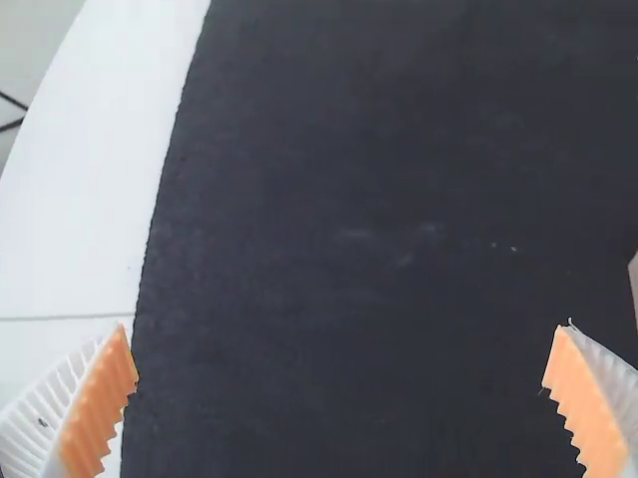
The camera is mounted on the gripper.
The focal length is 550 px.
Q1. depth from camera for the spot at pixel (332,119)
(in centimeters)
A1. 49.9 centimetres.

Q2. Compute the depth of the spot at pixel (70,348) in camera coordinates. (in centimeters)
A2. 42.9 centimetres.

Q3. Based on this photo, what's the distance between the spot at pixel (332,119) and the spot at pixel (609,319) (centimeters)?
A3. 30.3 centimetres.

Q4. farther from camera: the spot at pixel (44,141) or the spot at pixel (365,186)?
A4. The spot at pixel (44,141).

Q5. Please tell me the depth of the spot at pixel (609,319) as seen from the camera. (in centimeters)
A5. 37.1 centimetres.

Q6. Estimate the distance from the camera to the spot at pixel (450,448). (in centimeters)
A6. 34.5 centimetres.

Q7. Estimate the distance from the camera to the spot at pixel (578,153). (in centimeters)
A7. 44.7 centimetres.

